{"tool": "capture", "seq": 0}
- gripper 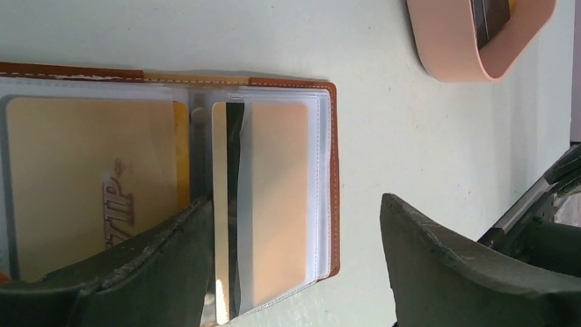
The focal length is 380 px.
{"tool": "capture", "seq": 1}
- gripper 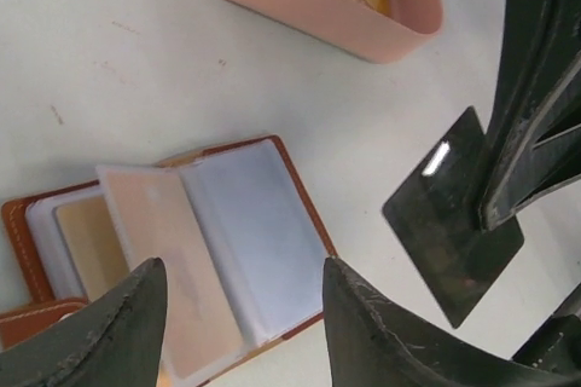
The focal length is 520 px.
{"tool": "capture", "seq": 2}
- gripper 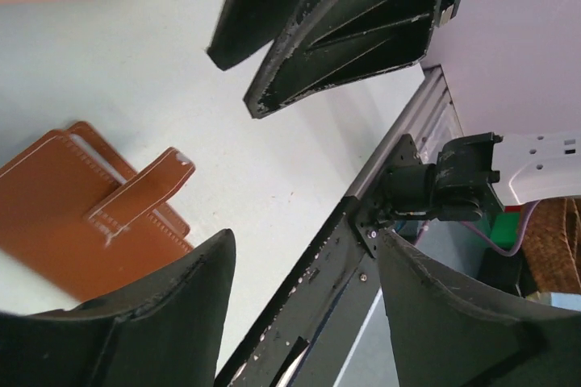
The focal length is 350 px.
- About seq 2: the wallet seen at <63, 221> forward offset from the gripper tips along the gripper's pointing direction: 25 mm
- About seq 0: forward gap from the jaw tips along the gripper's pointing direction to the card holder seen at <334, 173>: 40 mm
